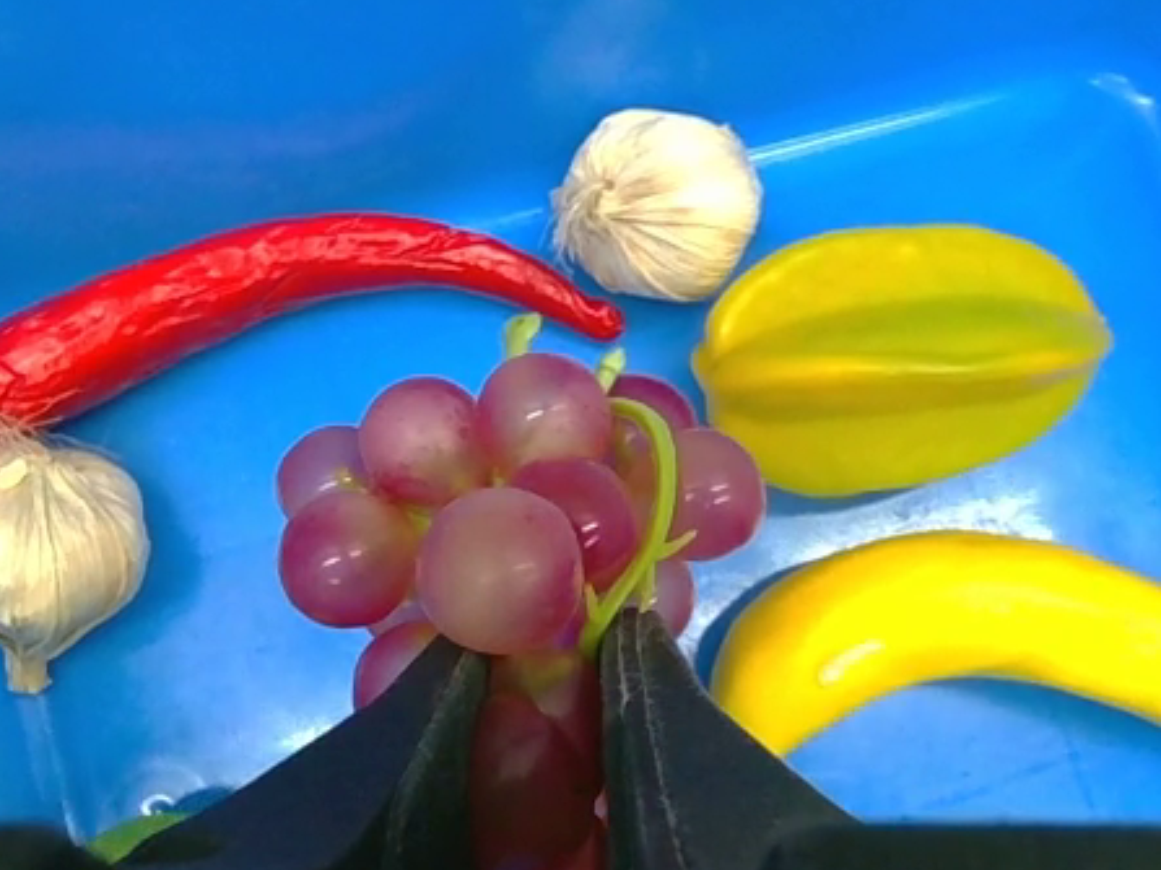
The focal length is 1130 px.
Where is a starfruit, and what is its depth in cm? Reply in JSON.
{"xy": [905, 341], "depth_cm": 24.5}
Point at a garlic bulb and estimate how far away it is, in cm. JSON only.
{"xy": [661, 198], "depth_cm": 25.3}
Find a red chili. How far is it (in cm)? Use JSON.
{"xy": [32, 372], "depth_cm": 24.1}
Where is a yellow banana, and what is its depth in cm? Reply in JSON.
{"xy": [936, 606], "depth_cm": 24.9}
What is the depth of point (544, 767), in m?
0.12
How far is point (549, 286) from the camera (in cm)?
27.7
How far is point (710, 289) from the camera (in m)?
0.27
